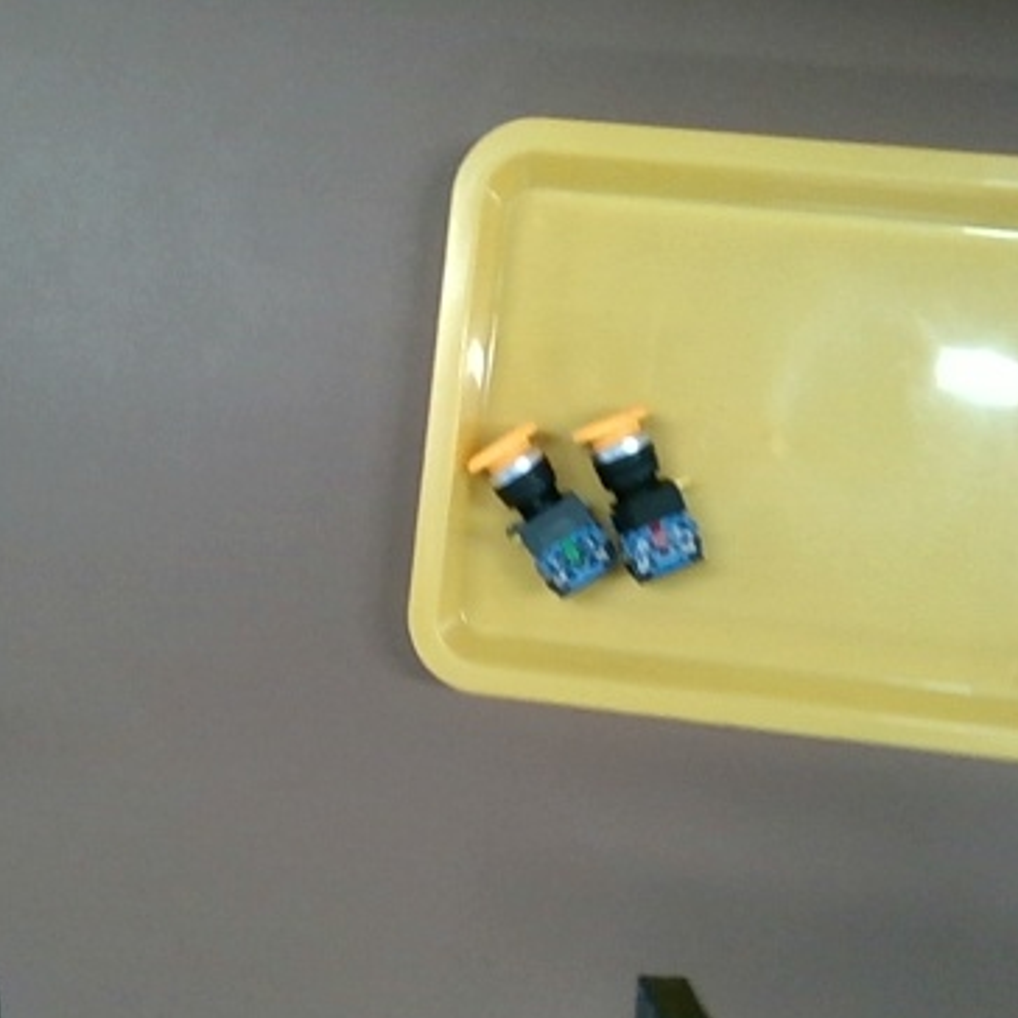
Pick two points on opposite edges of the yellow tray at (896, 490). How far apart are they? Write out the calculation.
Physical size ≈ 26.9 cm
Edges: (781, 730), (846, 143)
Apparent size = sqrt((846 - 781)^2 + (730 - 143)^2) = 591 px
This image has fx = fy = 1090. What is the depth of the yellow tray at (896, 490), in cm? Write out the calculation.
Depth = focal length * physical size / apparent size = 1090 * 26.9 / 591 = 49.6 cm
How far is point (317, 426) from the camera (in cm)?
54.2
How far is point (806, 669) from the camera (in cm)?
53.3
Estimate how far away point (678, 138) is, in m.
0.488
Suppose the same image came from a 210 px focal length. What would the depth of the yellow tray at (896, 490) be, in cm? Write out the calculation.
Depth = focal length * physical size / apparent size = 210 * 26.9 / 591 = 9.6 cm
